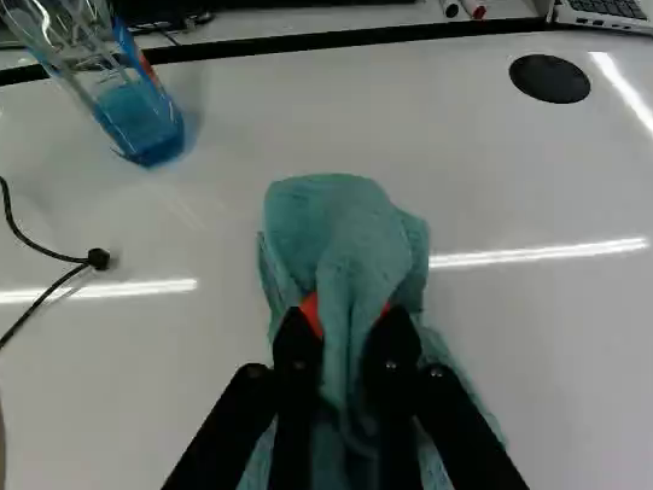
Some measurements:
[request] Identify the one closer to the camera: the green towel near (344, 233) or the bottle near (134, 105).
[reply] The green towel
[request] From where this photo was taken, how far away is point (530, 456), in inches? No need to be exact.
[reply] 6 in
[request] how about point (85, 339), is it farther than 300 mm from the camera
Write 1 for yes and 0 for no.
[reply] 0
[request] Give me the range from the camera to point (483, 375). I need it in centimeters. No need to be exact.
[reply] 18 cm
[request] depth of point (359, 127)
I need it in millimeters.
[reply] 301 mm
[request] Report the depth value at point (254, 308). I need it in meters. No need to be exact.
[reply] 0.22 m
